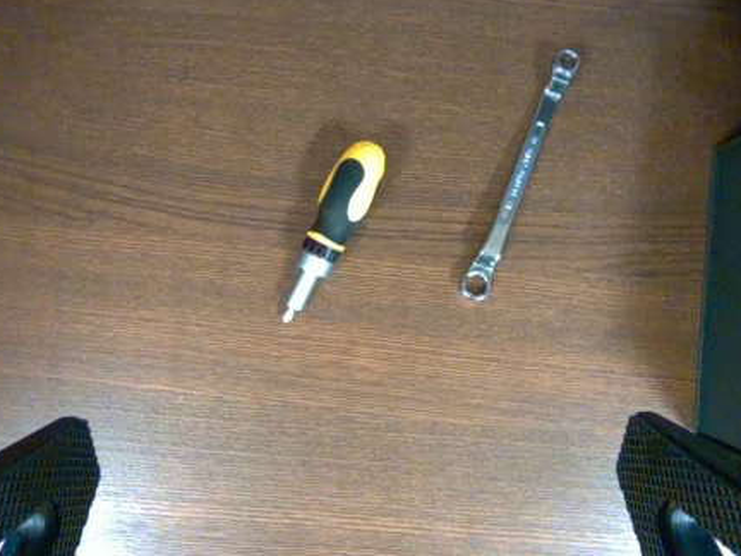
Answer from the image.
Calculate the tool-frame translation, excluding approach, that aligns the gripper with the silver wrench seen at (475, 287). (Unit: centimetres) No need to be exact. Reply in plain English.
To line the gripper up with the silver wrench seen at (475, 287) in its own frame, it should move 7 centimetres to the right and 10 centimetres down.
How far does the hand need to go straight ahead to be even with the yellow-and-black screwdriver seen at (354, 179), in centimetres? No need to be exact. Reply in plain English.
The remaining forward travel before the fingers are even with the yellow-and-black screwdriver seen at (354, 179) is 24 centimetres.
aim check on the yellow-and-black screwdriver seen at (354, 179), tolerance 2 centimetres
No.
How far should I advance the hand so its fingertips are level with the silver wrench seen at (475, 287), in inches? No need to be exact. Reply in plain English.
Depth-wise, along the approach, the silver wrench seen at (475, 287) lies in front of the fingers by 9 inches.
